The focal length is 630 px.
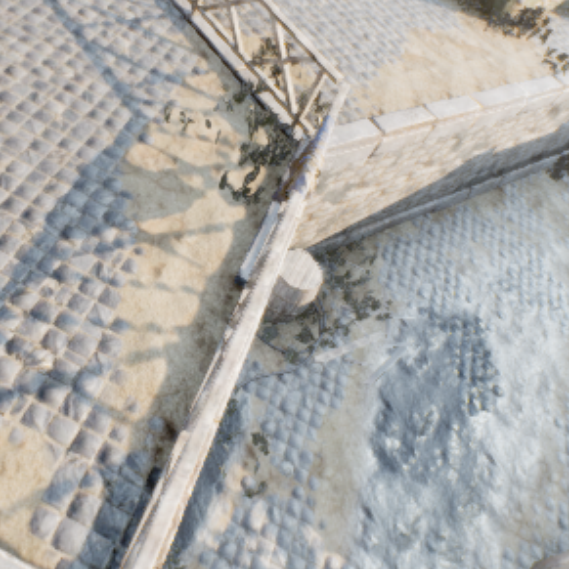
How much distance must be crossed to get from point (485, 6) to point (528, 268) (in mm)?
6197

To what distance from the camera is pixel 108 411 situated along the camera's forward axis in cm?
576

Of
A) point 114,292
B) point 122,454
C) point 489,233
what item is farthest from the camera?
point 489,233

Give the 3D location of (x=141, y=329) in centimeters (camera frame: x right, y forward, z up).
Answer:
(-151, 640, -45)

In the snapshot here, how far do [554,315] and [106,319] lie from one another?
1147 centimetres

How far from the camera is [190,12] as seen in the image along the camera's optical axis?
33.5ft

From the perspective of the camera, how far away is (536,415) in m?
12.8

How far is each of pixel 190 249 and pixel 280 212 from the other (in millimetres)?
1300

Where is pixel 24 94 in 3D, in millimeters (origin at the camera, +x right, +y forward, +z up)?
(-3407, 7630, 2480)

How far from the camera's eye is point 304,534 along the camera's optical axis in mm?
9441

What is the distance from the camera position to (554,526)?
37.4 ft

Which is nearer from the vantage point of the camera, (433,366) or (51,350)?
(51,350)

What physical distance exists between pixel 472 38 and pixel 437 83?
2.73 m

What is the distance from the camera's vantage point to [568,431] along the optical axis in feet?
42.2

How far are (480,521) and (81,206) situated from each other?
813 cm

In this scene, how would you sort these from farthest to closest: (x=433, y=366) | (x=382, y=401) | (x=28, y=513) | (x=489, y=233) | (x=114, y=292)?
1. (x=489, y=233)
2. (x=433, y=366)
3. (x=382, y=401)
4. (x=114, y=292)
5. (x=28, y=513)

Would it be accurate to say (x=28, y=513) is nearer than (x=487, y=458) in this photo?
Yes

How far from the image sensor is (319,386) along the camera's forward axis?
11.1 metres

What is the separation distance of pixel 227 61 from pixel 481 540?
8583 mm

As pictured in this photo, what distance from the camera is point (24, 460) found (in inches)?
205

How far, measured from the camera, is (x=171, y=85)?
8.94m

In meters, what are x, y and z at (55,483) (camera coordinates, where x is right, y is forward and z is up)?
(-1.96, 5.20, -1.67)

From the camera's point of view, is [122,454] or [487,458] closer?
[122,454]
